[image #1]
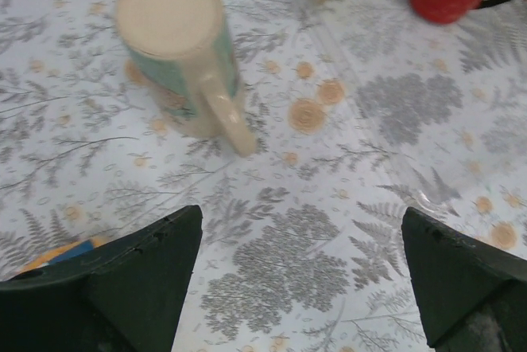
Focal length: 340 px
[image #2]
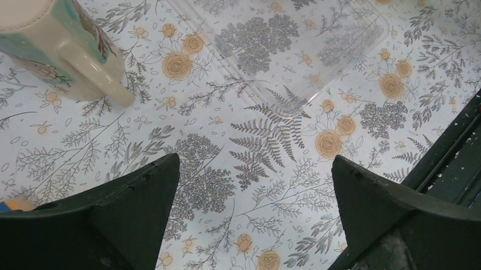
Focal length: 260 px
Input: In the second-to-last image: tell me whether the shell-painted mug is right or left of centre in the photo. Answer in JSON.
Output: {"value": "left"}
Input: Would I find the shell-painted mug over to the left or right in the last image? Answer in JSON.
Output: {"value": "left"}
